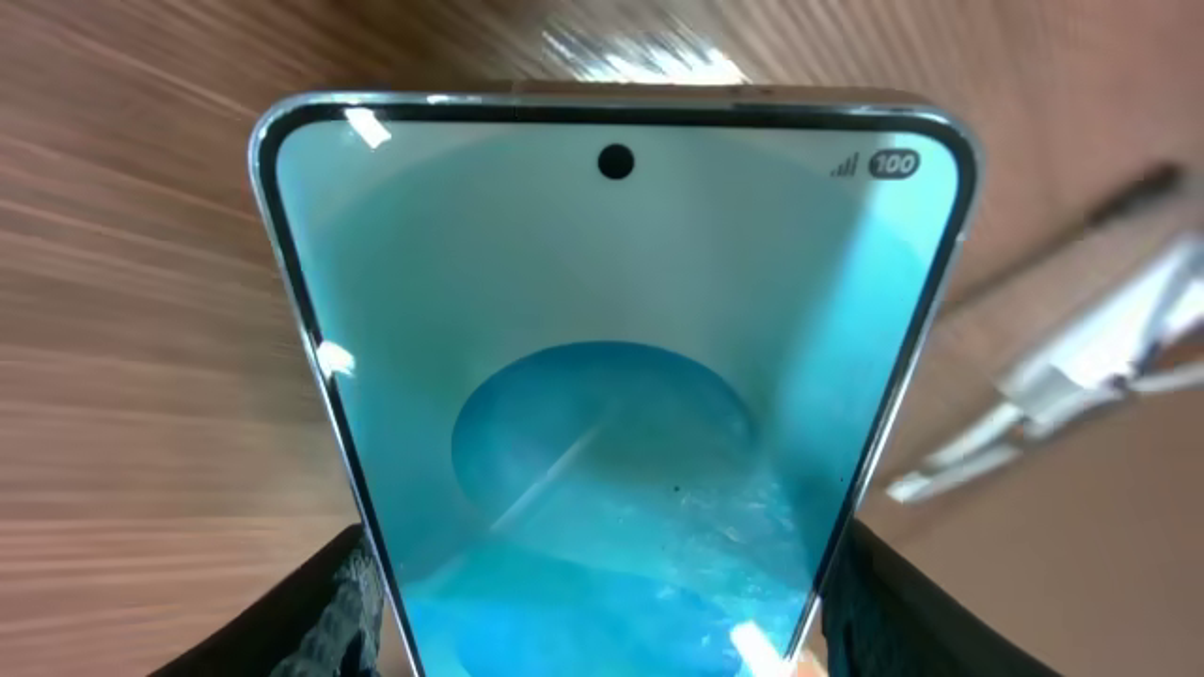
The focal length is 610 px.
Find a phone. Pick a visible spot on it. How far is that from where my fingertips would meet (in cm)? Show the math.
Where the fingertips would meet: pixel (598, 555), depth ≈ 9.5 cm
Phone: pixel (616, 275), depth ≈ 6.5 cm
Forward = object depth − fingertip depth = 6.5 − 9.5 = -3.0 cm
Right of the fingertips ≈ 0.2 cm
Down from the fingertips ≈ -4.1 cm
Straight-line distance = √(forward² + right² + down²) = √((-3.0)² + 0.2² + (-4.1)²) = 5.1 cm
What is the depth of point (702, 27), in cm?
9.5
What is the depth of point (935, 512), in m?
0.671
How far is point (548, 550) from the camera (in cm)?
8.7
